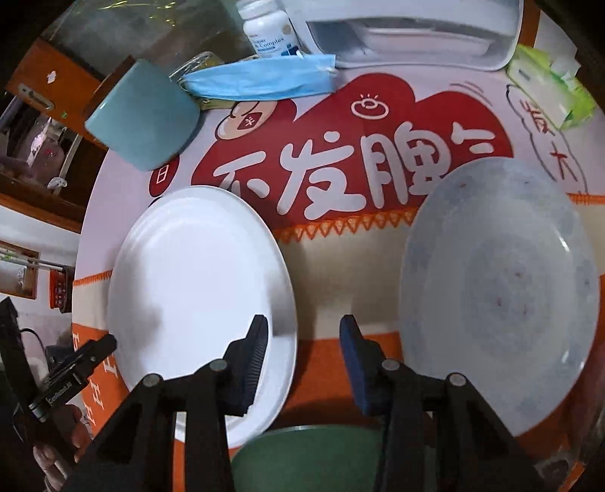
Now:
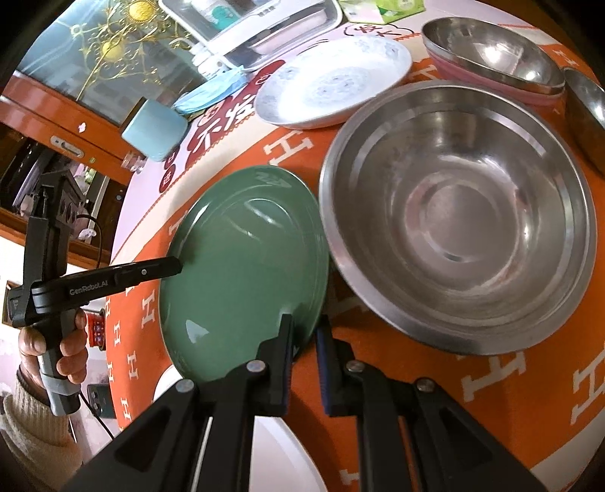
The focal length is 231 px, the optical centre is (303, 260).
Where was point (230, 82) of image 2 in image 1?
[301, 79]
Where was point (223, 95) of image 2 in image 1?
[278, 95]
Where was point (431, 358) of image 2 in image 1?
out of view
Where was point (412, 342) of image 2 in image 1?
out of view
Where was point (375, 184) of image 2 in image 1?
out of view
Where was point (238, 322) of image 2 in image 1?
out of view
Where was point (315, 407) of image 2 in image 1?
out of view
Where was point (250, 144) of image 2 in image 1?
hidden
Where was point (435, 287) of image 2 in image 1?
out of view
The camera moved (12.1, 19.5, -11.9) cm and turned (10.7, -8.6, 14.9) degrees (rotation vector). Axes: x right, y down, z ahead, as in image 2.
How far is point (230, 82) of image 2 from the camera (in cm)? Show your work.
In image 1: (301, 79)
Lens distortion: too large to triangulate
Estimated depth ≈ 31.6 cm
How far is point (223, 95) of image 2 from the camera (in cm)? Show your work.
In image 1: (278, 95)
Lens distortion: too large to triangulate
Estimated depth ≈ 33.9 cm
